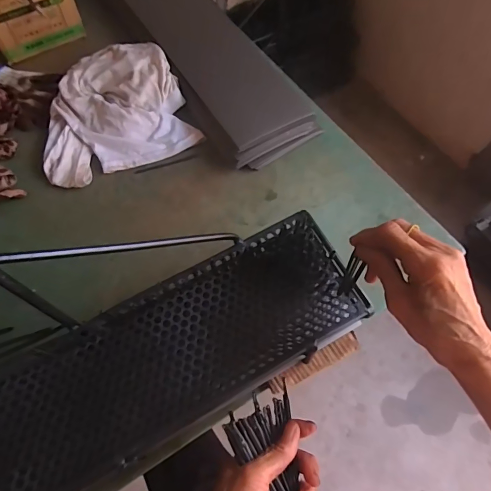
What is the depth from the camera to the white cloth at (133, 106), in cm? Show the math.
Edges: (44, 148), (184, 99)
Physical span across the view ≈ 24.8 cm
Apparent span = √((184 − 44)² + (148 − 99)²) = 148 px
Focal length ≈ 380 px
Depth = focal length × physical span ÷ apparent span = 380 × 24.8 ÷ 148 = 63.7 cm
